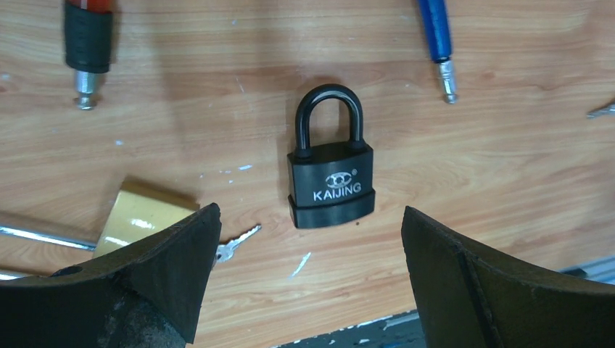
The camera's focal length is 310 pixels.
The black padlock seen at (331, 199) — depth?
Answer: 196 mm
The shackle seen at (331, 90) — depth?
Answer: 174 mm
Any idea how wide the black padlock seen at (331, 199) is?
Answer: 52 mm
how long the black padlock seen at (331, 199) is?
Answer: 86 mm
